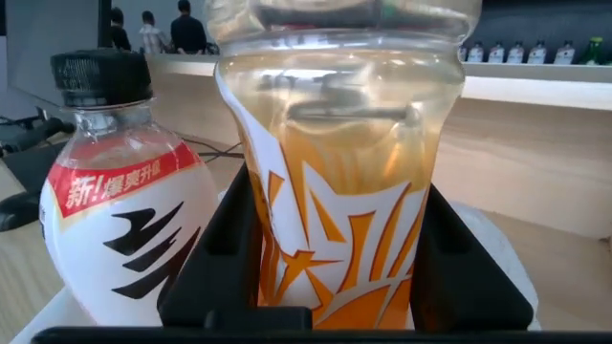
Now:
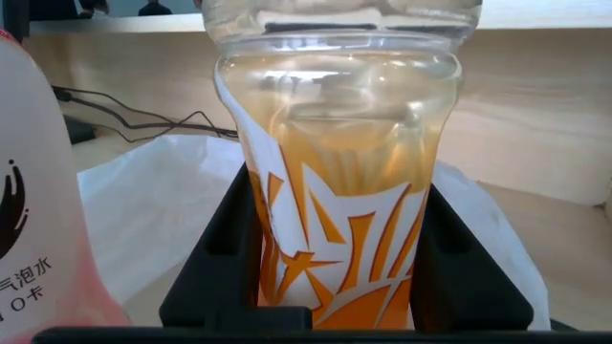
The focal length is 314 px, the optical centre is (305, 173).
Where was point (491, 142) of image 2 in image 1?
[505, 179]
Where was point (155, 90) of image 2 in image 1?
[201, 119]
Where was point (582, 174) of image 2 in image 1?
[588, 211]
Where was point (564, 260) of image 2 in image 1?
[567, 289]
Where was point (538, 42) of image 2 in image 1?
hidden
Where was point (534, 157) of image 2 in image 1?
[543, 193]
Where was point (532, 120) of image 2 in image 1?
[541, 162]
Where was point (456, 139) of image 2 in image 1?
[474, 174]
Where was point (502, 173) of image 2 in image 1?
[515, 206]
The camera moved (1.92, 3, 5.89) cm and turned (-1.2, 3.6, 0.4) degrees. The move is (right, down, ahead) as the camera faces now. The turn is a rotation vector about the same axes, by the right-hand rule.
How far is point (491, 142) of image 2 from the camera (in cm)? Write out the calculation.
In image 1: (505, 179)
Lens distortion: small
Without the rotation = (505, 179) rotated by (1.2, -3.6, -0.4) degrees = (478, 171)
Shift in y = 171 - 142 = 29 px
Pixels from centre = 171 - 173 = -2 px
Depth = (focal length · move down - pixels from centre · move ahead) / shift = (314 · 3 - (-2) · 5.89) / 29 = (942 - (-11.78)) / 29 = 953.78 / 29 = 32.9 cm
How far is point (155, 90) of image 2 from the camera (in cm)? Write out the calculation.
In image 1: (201, 119)
Lens distortion: small
Without the rotation = (201, 119) rotated by (1.2, -3.6, -0.4) degrees = (178, 112)
Shift in x = 178 - 155 = 23 px
Pixels from centre = 178 - 305 = -127 px
Depth = (focal length · move right - pixels from centre · move ahead) / shift = (314 · 1.92 - (-127) · 5.89) / 23 = (602.88 - (-748.03)) / 23 = 1350.91 / 23 = 58.7 cm
